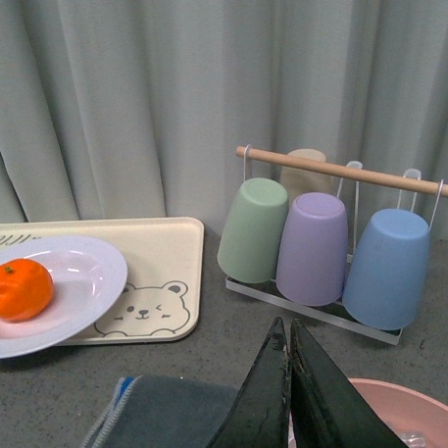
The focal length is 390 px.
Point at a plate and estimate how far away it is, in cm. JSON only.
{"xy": [78, 295], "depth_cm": 49.3}
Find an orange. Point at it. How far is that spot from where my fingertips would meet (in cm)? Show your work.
Where the fingertips would meet: pixel (275, 327), depth ≈ 10.0 cm
Orange: pixel (17, 288), depth ≈ 42.9 cm
Forward = object depth - fingertip depth = 42.9 - 10.0 = 32.9 cm
Right of the fingertips ≈ -25.9 cm
Down from the fingertips ≈ 3.1 cm
Straight-line distance = √(forward² + right² + down²) = √(32.9² + (-25.9)² + 3.1²) = 42.0 cm
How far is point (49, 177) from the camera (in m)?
0.58
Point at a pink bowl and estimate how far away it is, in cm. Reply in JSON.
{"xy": [440, 431], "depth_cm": 25.4}
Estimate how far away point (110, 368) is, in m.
0.41
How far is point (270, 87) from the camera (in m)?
0.53
